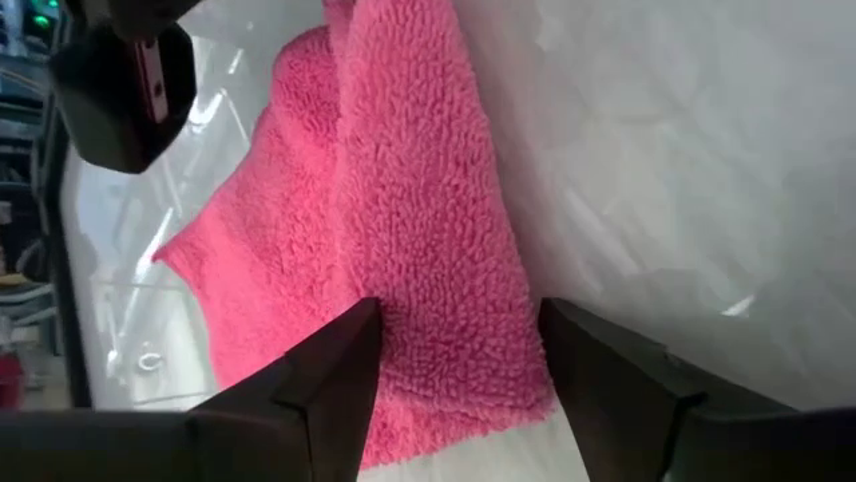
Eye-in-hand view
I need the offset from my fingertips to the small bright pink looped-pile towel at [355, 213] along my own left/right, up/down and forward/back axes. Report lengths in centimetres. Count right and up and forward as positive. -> (-3.0, 2.4, 1.3)
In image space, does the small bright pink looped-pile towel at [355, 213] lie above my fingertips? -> yes
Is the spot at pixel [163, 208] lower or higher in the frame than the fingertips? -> higher
